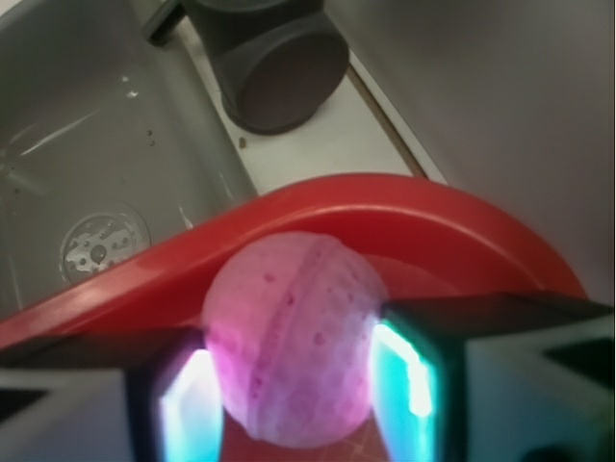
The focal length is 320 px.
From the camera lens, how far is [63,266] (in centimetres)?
15.4

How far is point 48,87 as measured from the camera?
16.1cm

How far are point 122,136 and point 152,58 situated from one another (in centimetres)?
4.5

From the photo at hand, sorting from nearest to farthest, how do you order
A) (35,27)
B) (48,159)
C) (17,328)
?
(17,328), (35,27), (48,159)

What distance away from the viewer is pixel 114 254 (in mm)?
155

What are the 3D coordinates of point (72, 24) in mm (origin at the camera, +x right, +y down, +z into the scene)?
(-109, -105, 143)

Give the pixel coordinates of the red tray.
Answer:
(462, 226)

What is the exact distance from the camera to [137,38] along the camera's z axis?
0.158 metres

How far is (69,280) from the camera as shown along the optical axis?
0.500ft

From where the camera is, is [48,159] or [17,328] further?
[48,159]

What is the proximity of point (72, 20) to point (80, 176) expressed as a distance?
78 mm

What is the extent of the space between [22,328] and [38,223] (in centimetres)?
11.7

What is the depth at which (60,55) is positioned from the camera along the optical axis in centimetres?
15.2

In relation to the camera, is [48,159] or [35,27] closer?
[35,27]

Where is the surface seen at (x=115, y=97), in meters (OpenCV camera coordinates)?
(-0.101, -0.078, 0.174)

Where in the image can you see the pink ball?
(294,337)

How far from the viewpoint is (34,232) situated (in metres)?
0.159

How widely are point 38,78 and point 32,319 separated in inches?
6.01

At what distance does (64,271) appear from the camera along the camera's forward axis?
6.04 inches
